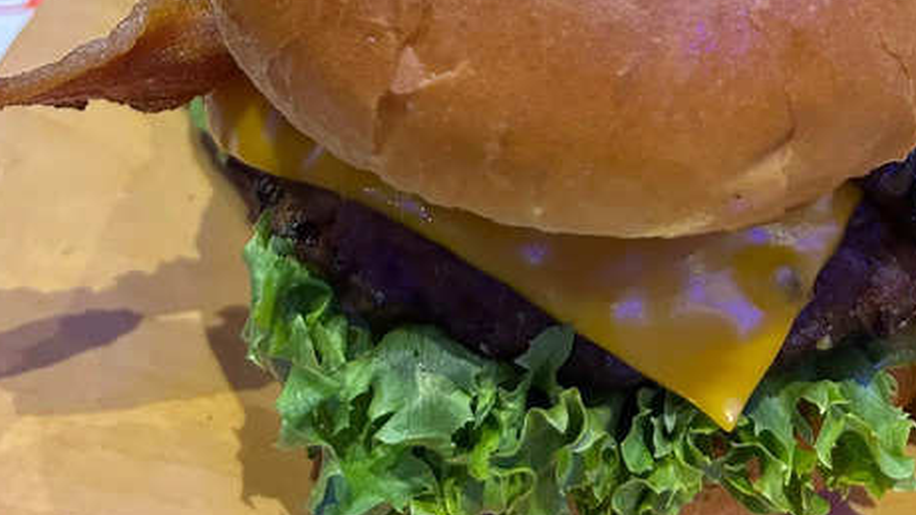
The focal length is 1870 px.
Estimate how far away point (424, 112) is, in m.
0.258
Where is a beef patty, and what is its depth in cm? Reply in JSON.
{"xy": [507, 321], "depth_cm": 29.0}
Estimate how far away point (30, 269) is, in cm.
34.1
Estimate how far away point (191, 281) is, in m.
0.350
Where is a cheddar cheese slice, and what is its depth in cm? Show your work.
Location: (601, 277)
Endpoints: (213, 134), (785, 325)
Apparent span = sqrt((785 - 213)^2 + (325 - 134)^2) = 603 px
Actual span ≈ 9.3 cm
Distance from the camera = focal length * actual span / apparent span = 1870 * 9.3 / 603 = 28.8 cm
